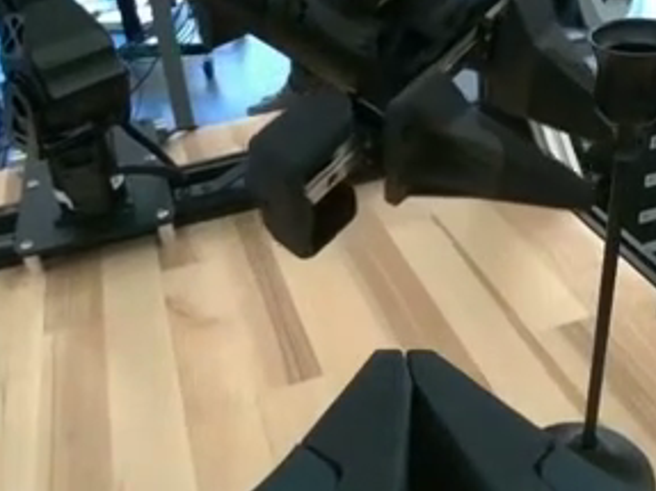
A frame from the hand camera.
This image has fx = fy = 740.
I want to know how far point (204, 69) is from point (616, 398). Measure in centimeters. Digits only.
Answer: 305.1
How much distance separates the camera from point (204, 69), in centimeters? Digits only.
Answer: 326.9
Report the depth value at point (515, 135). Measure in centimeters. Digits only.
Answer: 28.3
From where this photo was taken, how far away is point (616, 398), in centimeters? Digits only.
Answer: 42.9
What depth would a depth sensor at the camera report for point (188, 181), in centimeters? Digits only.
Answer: 66.2
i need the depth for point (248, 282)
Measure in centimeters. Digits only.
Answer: 56.3
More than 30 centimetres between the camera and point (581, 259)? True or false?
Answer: true
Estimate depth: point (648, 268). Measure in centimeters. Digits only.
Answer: 52.4
